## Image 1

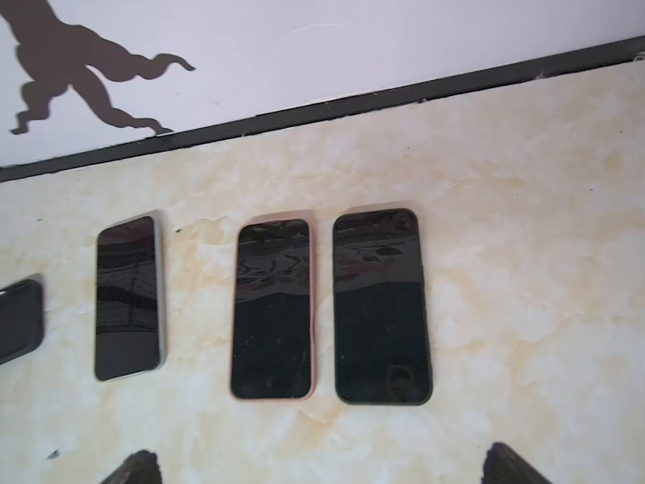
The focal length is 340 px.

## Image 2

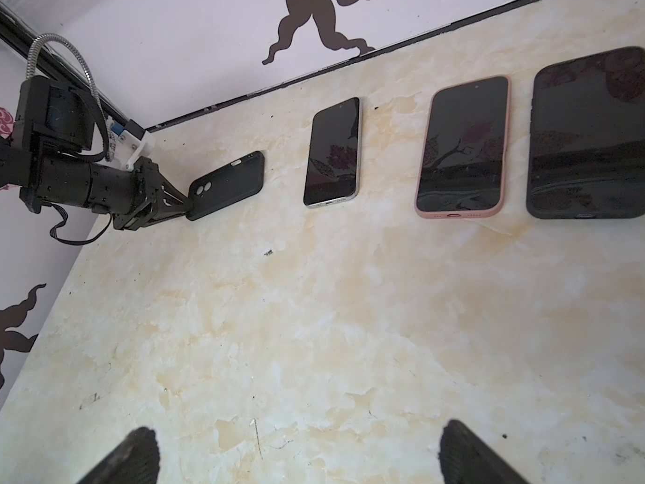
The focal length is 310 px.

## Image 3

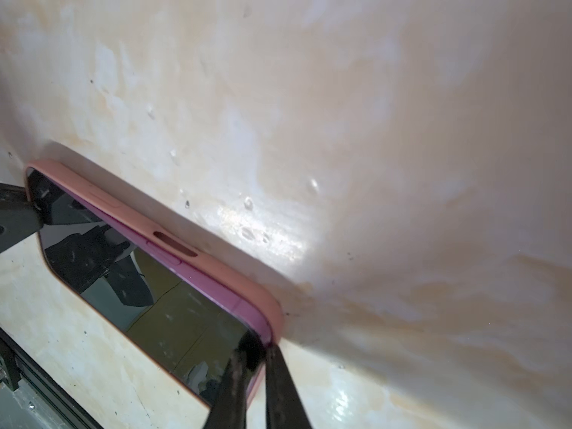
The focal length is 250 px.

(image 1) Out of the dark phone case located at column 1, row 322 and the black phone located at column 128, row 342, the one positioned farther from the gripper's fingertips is the dark phone case.
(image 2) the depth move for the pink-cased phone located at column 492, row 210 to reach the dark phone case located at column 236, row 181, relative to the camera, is farther
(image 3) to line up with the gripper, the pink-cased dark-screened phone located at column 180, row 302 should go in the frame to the right.
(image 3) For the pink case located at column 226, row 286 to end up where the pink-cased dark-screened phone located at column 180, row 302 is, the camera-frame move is 2.1 cm left, 1.0 cm down and 1.4 cm forward.
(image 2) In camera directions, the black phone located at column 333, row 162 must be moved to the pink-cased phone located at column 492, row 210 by 12.4 cm right, 7.5 cm down and 12.1 cm back.
